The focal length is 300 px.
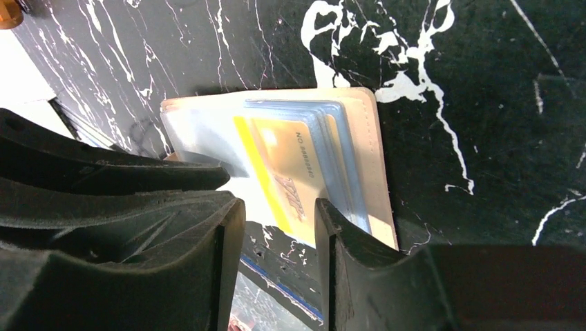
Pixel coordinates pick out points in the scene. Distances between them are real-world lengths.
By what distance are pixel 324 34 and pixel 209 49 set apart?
0.078 meters

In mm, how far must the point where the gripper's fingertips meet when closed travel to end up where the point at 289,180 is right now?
17

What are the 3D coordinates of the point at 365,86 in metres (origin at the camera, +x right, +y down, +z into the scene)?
(0.027, -0.031, 0.113)

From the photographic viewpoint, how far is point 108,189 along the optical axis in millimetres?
170

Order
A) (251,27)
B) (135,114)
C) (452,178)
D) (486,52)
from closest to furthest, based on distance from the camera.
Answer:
(486,52) → (452,178) → (251,27) → (135,114)

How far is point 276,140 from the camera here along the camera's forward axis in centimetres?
14.7

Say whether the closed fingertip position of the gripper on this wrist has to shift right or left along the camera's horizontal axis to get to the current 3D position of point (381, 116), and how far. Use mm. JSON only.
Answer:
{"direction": "right", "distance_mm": 42}

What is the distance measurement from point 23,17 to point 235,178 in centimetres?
37.0

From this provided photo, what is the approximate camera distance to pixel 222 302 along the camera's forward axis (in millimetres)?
100

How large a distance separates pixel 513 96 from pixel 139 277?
101 millimetres

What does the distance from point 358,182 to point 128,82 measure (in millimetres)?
232

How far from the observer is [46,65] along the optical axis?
1.424ft

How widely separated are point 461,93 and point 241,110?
0.100 m

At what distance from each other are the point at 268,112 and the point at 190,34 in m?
0.071

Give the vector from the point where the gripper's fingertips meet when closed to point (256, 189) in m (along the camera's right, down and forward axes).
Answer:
(-0.016, -0.004, 0.045)

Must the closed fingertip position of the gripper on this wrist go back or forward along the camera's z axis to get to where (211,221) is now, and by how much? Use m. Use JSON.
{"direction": "back", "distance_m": 0.043}

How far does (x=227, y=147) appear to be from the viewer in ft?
0.603

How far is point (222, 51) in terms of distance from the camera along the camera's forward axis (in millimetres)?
156

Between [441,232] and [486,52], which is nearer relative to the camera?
[486,52]

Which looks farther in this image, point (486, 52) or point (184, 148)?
point (184, 148)

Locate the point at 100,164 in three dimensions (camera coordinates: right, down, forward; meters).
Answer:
(-0.105, -0.002, 0.161)

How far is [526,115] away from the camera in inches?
3.34

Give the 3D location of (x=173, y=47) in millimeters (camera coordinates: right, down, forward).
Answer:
(-74, -75, 184)

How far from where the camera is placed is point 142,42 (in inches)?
8.12

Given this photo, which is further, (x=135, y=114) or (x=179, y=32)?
(x=135, y=114)

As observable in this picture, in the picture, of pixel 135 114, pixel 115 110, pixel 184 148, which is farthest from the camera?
pixel 115 110

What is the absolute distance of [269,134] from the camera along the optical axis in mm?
148
